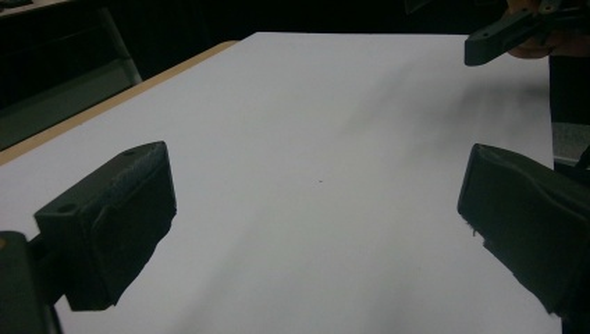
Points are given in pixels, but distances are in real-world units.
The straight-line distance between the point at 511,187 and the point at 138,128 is 38.8 cm.
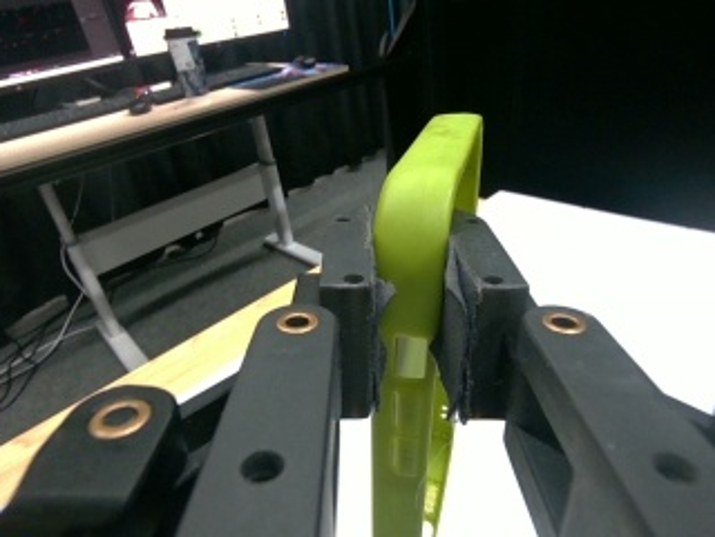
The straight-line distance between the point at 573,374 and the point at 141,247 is 186.3 cm.
